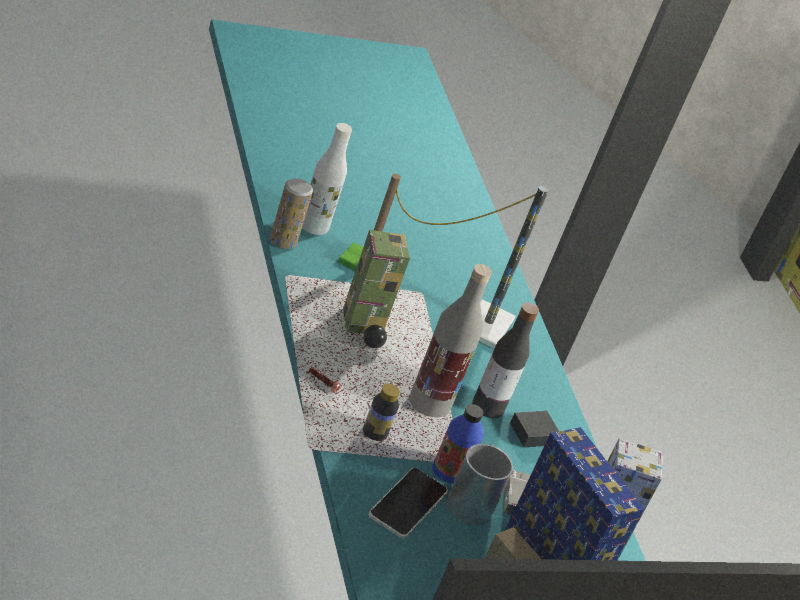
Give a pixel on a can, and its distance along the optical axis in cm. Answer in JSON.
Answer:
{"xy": [291, 213], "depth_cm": 291.8}

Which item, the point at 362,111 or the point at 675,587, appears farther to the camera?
the point at 362,111

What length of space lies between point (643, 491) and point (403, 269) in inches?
23.41

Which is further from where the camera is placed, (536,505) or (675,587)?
(536,505)

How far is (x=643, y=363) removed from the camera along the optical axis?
179.68 inches

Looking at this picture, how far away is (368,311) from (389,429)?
268mm

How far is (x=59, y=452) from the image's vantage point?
11.997ft

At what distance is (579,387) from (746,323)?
2.518 ft

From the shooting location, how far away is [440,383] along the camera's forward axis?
2.67 meters

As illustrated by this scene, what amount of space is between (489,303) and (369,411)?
1.554 feet

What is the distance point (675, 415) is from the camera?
4417mm

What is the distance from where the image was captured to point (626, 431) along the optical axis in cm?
430.1

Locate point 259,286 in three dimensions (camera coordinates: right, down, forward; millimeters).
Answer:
(-387, -37, 4340)

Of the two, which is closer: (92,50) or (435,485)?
(435,485)

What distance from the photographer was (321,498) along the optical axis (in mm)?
3779

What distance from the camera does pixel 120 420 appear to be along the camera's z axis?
3.79 metres

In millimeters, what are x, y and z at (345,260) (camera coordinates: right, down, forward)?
(-103, -75, 2979)

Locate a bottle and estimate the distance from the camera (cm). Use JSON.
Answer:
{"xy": [327, 183], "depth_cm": 296.6}

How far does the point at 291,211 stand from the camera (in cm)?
291.6
